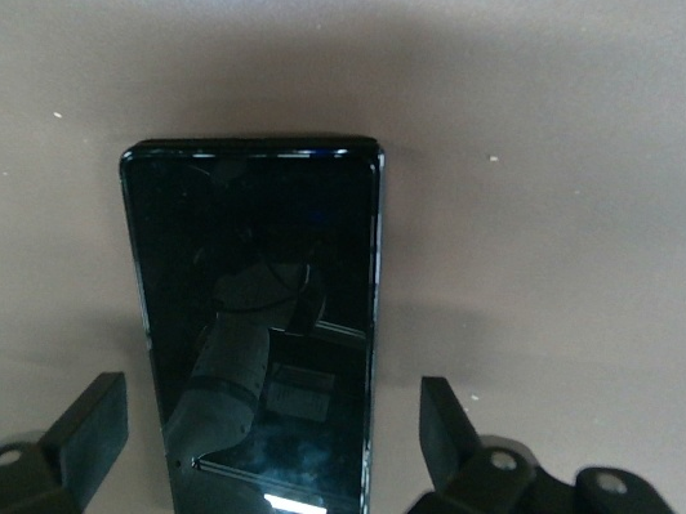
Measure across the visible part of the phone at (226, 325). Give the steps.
True size ~ 7.0 cm
Endpoints: (145, 325), (374, 325)
Apparent size = 374 - 145 = 229 px
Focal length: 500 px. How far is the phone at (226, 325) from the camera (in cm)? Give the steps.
Distance = focal length * true size / apparent size = 500 * 7.0 / 229 = 15.3 cm
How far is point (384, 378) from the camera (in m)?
0.17
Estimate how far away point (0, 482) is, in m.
0.10
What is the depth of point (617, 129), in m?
0.14
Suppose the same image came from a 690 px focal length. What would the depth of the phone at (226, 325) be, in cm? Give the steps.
Distance = focal length * true size / apparent size = 690 * 7.0 / 229 = 21.1 cm
